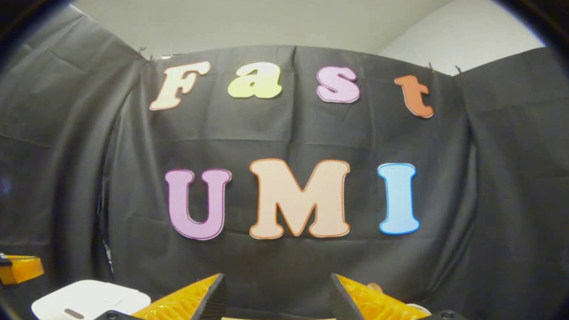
Input: I want to know how far the spot at pixel <333, 262> is from the camera. (Unit: centimeters) Round it. Reply in plain English.
Output: Around 67 centimeters.
Input: In this image, is the spot at pixel <181, 317> over 15 centimeters away from the camera?
Output: no
Input: checking depth order, the spot at pixel <141, 316> or the spot at pixel <288, 252> nearer the camera? Reply in plain English.
Output: The nearer one is the spot at pixel <141, 316>.
Input: How much distance separates the camera from the spot at pixel <254, 98> (centimeters)? Round it. Reply in plain English.
Output: 87 centimeters from the camera.
